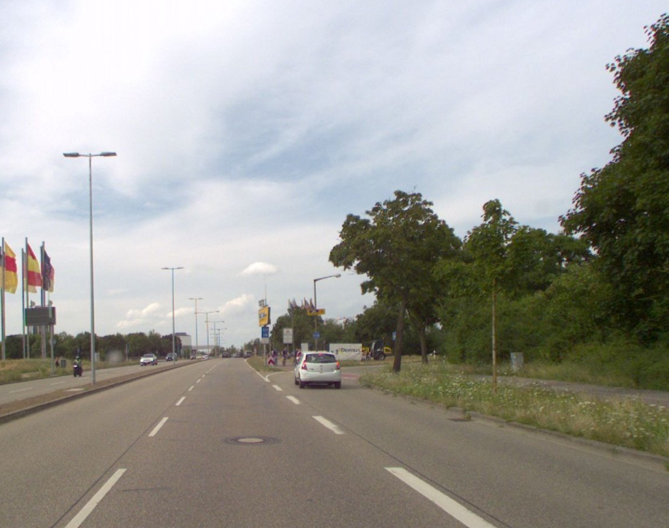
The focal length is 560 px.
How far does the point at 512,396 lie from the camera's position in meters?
13.0

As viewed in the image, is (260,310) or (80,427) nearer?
(80,427)

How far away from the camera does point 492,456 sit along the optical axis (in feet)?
27.3

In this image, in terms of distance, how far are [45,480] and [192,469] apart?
183cm

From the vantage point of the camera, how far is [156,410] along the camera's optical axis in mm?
13991

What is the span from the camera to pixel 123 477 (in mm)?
6133

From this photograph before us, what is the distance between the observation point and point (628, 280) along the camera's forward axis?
1895cm

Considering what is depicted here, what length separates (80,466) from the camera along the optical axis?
6.70 metres

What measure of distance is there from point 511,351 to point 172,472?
90.7 feet

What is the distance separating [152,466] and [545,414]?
7576mm

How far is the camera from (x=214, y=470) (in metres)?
6.70

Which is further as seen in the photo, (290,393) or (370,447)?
(290,393)

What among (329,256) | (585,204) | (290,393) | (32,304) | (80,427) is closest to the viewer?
(80,427)

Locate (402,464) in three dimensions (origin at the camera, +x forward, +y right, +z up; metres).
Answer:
(7.45, 0.84, -2.60)

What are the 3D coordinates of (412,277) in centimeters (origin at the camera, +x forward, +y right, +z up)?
(2989, 356, -77)

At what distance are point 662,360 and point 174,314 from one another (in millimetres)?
45879

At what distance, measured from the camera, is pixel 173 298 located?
57.2 meters

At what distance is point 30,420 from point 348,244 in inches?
718

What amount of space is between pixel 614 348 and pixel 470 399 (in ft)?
38.3

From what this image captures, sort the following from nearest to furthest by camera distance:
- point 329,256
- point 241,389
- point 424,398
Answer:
point 424,398, point 241,389, point 329,256

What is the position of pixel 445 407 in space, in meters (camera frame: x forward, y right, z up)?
(15.04, 2.70, -3.67)

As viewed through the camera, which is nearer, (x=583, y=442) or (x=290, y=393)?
(x=583, y=442)

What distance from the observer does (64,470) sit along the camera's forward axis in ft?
21.0
